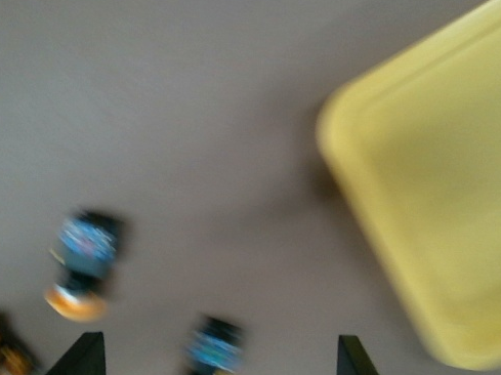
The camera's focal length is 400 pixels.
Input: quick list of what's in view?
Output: Yellow tray, small dark parts, grey surface, gripper tips
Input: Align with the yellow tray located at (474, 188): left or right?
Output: Right
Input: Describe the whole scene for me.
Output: A wrist or gripper camera looks down at a plain grey surface, and the image is quite blurry. A yellow tray fills much of the right side, and a few small dark parts with bluish faces or orange ends lie toward the lower left. Two black gripper tips poke in at the bottom edge.
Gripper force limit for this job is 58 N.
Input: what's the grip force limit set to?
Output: The gripper force limit is 58 N.
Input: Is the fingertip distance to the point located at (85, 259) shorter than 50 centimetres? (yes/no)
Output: Yes
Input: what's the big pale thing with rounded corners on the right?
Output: It looks like a shallow yellow plastic tray.
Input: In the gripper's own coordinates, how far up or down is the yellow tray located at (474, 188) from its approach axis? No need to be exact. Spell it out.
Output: Up five centimetres
